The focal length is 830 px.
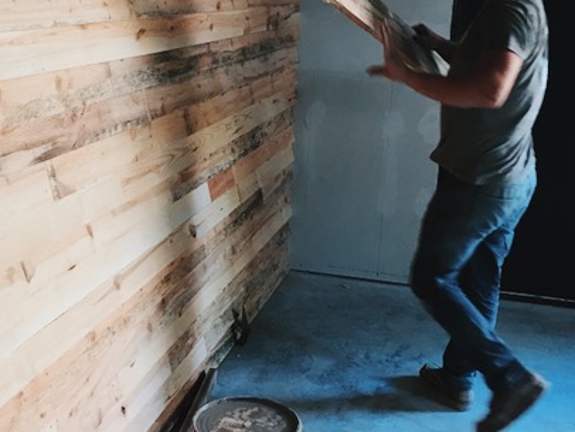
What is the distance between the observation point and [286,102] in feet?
13.7

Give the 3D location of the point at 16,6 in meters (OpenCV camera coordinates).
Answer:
(-0.59, -0.45, 1.75)

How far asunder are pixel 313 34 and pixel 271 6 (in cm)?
66

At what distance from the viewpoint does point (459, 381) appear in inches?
130

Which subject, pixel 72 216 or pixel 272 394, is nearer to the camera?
pixel 72 216

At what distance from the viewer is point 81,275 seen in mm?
2175

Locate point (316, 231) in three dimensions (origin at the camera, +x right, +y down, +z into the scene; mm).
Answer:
(158, 85, 4614)

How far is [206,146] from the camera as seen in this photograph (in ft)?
9.96

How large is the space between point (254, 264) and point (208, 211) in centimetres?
80

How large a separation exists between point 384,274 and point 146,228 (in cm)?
225

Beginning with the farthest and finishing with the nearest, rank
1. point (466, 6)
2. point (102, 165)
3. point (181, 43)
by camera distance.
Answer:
1. point (466, 6)
2. point (181, 43)
3. point (102, 165)

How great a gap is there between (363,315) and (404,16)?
1.53 meters

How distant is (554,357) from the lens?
12.4 feet

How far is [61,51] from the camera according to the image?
1.97 m

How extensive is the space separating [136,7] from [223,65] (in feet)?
2.72

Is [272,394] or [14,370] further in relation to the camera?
[272,394]

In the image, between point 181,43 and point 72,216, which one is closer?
point 72,216

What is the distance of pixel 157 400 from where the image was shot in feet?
9.27

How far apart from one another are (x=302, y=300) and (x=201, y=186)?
1389 millimetres

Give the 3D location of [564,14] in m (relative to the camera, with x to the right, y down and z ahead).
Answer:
(1.33, -0.97, 4.02)

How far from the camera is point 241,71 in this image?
11.2ft

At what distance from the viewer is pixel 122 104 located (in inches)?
91.6

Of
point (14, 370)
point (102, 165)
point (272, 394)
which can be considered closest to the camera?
point (14, 370)
